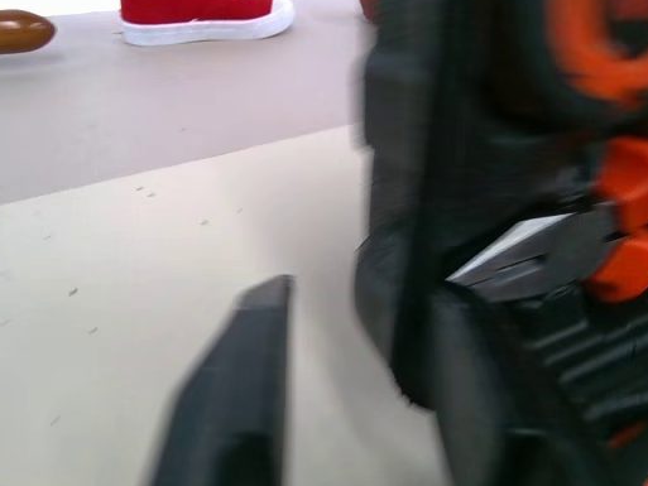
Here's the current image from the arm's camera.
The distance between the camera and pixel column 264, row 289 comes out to 9.7 centimetres.
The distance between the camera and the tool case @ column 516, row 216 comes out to 10.5 centimetres.
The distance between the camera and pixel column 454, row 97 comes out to 8.2 centimetres.
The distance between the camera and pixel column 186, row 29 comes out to 45.1 centimetres.
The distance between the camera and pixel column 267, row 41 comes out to 49.0 centimetres.
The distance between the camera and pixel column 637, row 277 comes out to 12.0 centimetres.
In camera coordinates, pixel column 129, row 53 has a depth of 45.3 centimetres.
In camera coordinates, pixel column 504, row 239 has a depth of 10.5 centimetres.
